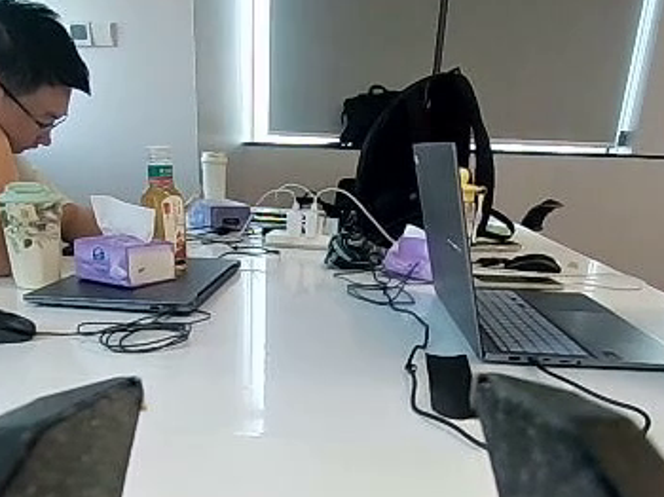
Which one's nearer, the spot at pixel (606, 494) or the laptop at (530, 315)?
The spot at pixel (606, 494).
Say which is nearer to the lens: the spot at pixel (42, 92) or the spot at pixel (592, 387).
The spot at pixel (592, 387).
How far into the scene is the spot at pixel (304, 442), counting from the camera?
17.7 inches.
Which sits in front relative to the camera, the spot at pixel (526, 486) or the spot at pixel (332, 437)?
The spot at pixel (526, 486).
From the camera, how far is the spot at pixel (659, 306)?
35.9 inches.
